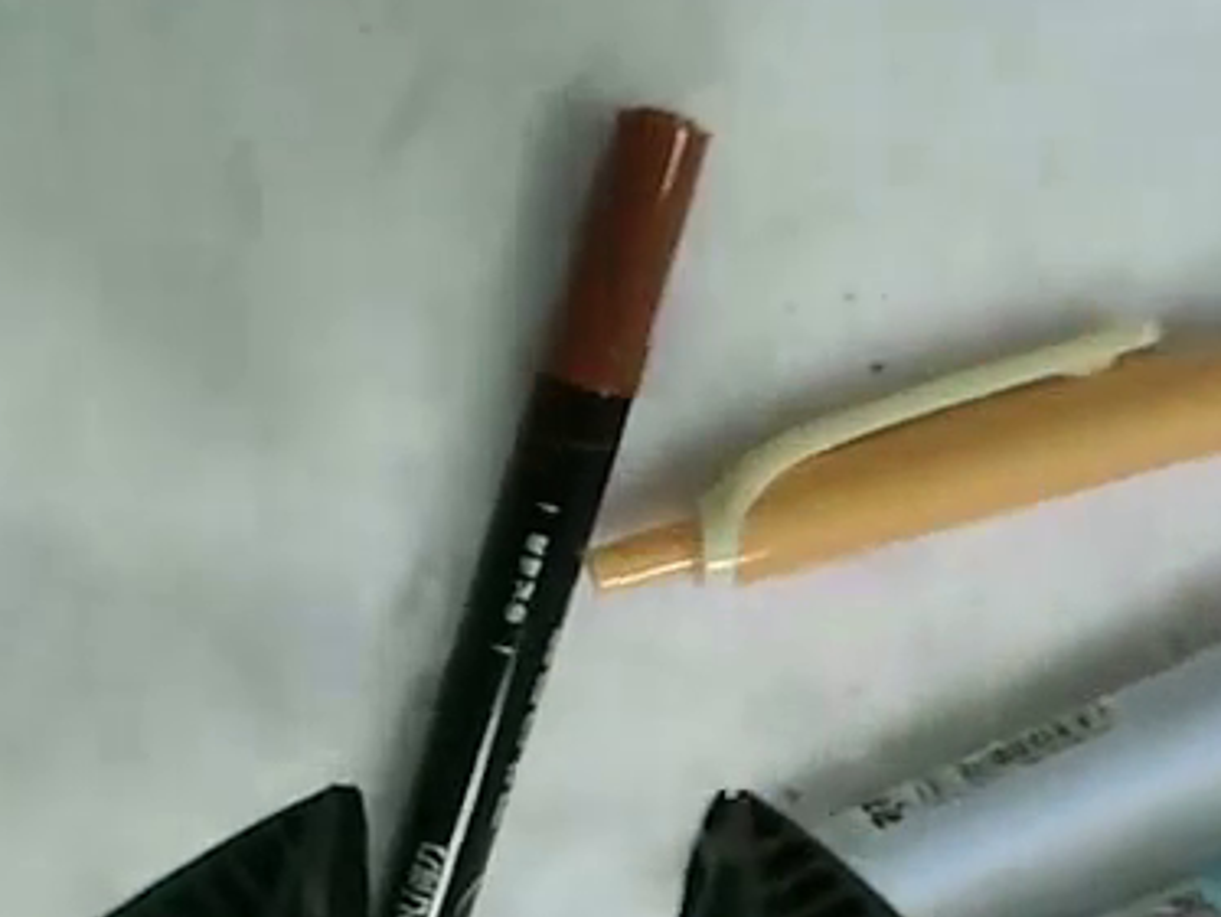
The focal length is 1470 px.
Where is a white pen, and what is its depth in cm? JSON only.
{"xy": [1141, 752], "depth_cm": 16.5}
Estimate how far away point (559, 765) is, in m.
0.168
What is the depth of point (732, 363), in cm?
15.2
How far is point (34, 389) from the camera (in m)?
0.153
